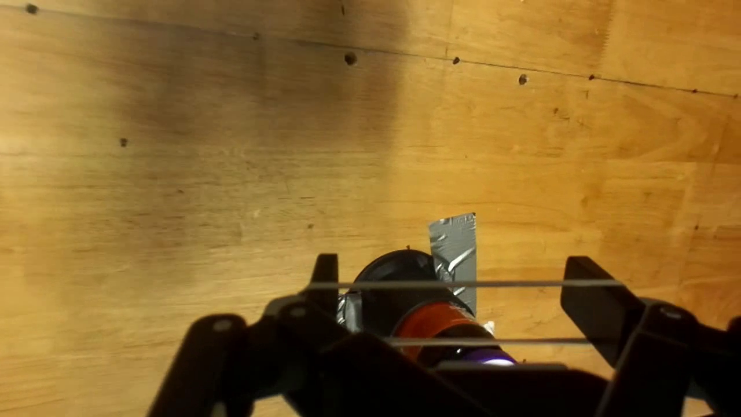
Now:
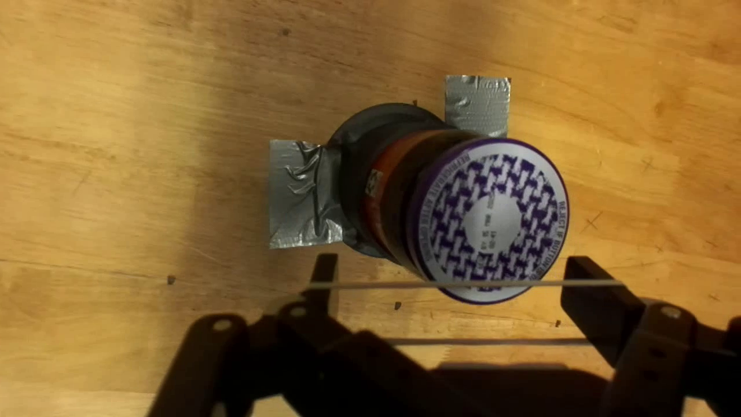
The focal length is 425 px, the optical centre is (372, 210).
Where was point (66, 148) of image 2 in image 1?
[166, 344]
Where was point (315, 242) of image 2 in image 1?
hidden
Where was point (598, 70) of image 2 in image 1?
[537, 188]
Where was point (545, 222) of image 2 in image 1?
hidden
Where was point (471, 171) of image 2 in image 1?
hidden
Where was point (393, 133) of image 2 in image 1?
[402, 300]
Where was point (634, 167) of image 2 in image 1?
[569, 245]
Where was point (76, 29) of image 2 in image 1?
[161, 266]
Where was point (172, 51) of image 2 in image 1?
[230, 261]
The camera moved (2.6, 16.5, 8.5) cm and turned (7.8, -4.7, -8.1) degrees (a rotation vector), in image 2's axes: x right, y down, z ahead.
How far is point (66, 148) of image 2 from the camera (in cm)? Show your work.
Same point in image 1: (166, 344)
Lens distortion: small
Without the rotation = (166, 344) rotated by (-7.8, 4.7, 8.1) degrees = (178, 375)
Parallax in y = 375 - 148 = 227 px
Pixels from centre = 375 - 210 = 165 px
Depth = (focal length × move down - pixels from centre × move ahead) / parallax = (425 × 16.5 - 165 × 8.5) / 227 = (7012.5 - 1402.5) / 227 = 5610 / 227 = 24.7 cm
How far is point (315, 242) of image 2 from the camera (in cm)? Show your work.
Same point in image 1: hidden, so can't triangulate
Depth by eye ≈ 29.3 cm
